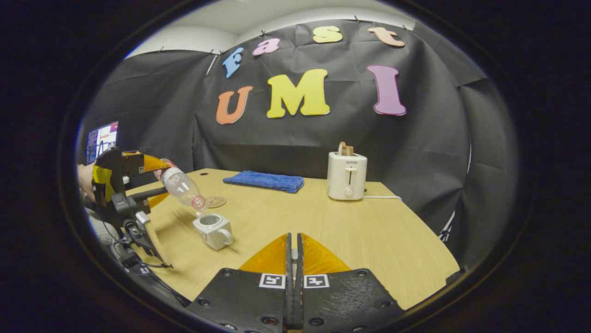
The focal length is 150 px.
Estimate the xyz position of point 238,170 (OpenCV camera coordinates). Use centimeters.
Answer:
(-38.1, 0.1, 90.0)

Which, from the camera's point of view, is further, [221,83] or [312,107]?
[221,83]

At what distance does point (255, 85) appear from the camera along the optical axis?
2.593 ft

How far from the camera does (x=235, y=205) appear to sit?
0.431 metres

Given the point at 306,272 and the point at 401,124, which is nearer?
the point at 306,272

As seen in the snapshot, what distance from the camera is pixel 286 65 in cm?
67.3

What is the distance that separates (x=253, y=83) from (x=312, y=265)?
106.0cm

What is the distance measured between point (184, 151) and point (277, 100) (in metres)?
0.870

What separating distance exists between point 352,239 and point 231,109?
41.38 inches

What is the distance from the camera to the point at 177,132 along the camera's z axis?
0.859 metres

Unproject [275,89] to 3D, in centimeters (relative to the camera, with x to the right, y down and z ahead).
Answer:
(-12.2, -52.9, 73.3)

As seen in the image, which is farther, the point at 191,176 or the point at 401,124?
the point at 191,176

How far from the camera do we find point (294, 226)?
327 mm

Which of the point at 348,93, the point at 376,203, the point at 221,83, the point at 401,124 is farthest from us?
the point at 221,83

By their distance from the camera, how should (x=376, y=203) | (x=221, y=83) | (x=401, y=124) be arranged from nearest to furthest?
(x=376, y=203) → (x=401, y=124) → (x=221, y=83)

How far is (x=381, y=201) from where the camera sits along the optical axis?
1.467 ft

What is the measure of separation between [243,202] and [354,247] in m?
0.367

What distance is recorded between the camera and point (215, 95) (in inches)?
36.05

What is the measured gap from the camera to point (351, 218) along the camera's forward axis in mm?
354

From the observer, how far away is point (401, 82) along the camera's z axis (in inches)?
16.22

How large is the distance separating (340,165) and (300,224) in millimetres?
242

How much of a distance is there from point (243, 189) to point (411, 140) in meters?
0.773

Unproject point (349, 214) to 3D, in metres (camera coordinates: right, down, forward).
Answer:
(0.148, 0.141, 0.377)
